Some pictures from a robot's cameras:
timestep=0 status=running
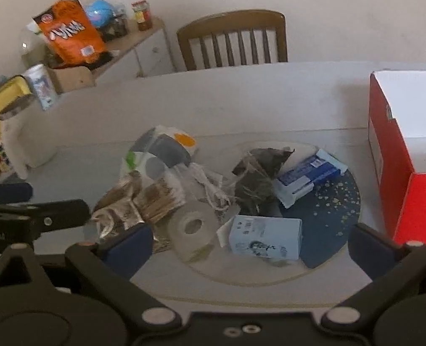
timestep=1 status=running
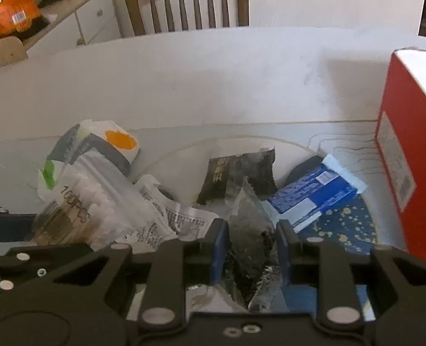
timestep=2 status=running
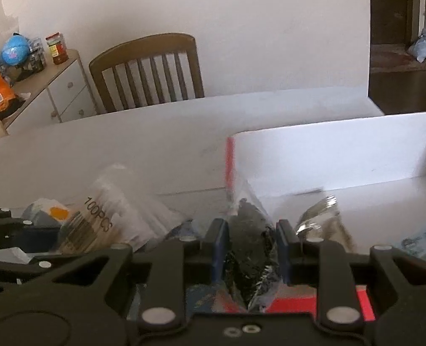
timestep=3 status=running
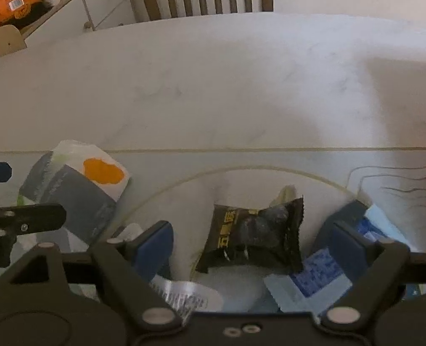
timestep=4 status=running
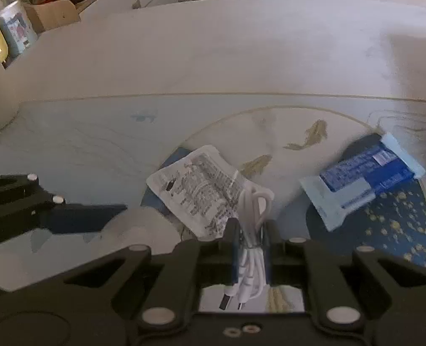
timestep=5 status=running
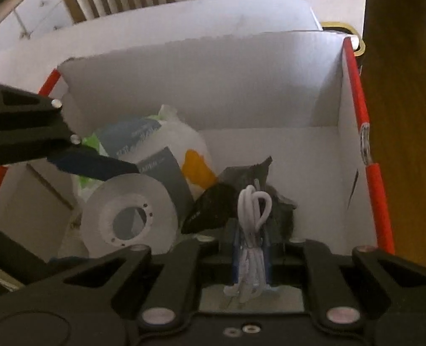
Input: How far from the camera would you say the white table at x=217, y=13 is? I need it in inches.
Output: 17.8 inches
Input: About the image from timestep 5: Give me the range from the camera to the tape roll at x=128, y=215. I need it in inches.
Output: 8.2 inches
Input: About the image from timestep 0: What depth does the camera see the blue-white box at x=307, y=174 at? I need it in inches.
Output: 14.1 inches
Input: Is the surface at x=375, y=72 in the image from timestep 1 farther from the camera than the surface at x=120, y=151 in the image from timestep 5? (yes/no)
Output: Yes
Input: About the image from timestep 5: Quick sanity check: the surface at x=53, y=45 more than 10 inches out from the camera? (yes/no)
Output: Yes
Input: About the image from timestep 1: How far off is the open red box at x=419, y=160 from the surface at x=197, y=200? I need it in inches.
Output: 7.2 inches
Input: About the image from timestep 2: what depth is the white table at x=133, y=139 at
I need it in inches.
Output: 22.8 inches
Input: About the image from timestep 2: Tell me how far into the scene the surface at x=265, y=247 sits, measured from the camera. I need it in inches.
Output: 4.8 inches
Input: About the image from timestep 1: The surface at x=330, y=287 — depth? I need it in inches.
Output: 2.7 inches
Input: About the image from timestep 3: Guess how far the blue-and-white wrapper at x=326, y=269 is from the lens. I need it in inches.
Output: 6.8 inches
